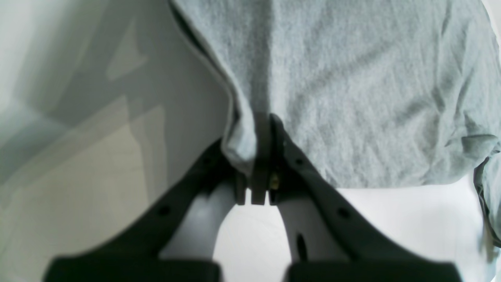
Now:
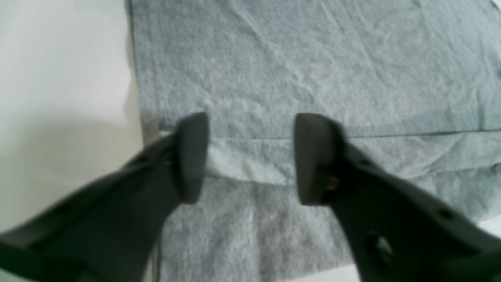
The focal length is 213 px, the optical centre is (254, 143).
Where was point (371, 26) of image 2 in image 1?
out of view
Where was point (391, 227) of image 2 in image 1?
on the gripper
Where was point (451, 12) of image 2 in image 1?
out of view
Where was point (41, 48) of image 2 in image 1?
out of view
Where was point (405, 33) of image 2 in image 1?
out of view
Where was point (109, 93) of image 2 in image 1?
out of view
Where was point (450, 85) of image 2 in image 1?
[448, 40]
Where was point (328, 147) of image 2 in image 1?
on the gripper
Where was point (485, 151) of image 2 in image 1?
[461, 106]
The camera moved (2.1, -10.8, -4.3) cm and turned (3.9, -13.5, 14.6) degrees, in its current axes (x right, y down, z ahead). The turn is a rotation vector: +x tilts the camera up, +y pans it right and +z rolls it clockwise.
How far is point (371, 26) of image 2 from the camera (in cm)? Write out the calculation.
In image 1: out of view, so can't triangulate
Depth ≈ 25.4 cm
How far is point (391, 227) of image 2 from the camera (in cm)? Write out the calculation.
In image 1: it moves with the camera, so can't triangulate
Depth ≈ 6.4 cm
